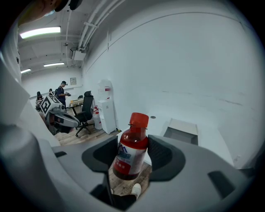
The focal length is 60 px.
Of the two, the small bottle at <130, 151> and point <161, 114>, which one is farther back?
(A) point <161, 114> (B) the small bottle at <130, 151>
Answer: A
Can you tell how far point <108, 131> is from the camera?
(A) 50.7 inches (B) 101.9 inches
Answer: A
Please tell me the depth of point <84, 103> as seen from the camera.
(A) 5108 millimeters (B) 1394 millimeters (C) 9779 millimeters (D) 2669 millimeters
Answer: B
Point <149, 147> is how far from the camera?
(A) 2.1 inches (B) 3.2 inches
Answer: B
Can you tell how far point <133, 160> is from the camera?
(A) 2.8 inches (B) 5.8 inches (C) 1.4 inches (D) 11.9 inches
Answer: A
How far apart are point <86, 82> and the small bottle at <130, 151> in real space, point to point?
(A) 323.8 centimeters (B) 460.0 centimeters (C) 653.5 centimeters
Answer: A
